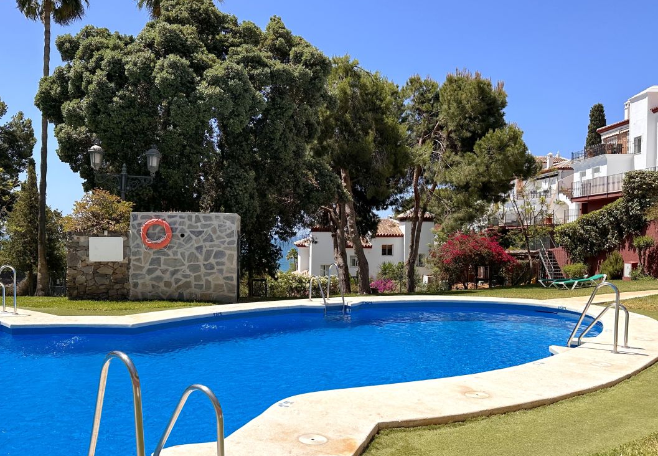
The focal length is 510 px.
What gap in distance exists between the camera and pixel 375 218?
25652 mm

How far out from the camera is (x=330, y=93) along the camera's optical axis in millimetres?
20339

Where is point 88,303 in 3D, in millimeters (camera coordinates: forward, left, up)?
(13790, 6710, -2090)

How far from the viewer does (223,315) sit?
1222 centimetres

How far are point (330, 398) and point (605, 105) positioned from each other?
48.4 meters

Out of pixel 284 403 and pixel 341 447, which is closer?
pixel 341 447

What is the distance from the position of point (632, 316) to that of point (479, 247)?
38.6 ft

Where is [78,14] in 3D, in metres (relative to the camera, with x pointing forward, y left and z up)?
(21.50, 10.71, 9.11)

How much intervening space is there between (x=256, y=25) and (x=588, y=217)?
16951 millimetres

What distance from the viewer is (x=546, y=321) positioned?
1295cm

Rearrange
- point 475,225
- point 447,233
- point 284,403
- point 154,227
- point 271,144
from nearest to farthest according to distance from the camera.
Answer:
1. point 284,403
2. point 154,227
3. point 271,144
4. point 447,233
5. point 475,225

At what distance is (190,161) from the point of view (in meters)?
17.0

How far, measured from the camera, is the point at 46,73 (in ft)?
67.8

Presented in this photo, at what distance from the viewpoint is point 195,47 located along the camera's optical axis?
57.5ft

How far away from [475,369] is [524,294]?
35.2ft

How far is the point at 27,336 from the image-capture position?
9.69m

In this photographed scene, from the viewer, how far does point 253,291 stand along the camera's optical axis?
2063cm

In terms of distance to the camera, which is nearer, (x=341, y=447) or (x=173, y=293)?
(x=341, y=447)

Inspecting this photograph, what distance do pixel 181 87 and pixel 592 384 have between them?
47.5ft

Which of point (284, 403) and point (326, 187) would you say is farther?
point (326, 187)

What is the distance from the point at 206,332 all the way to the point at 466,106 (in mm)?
16598

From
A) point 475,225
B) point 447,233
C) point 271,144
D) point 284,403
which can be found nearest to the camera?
point 284,403

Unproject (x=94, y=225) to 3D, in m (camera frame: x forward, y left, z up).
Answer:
(14.91, 7.03, 0.08)
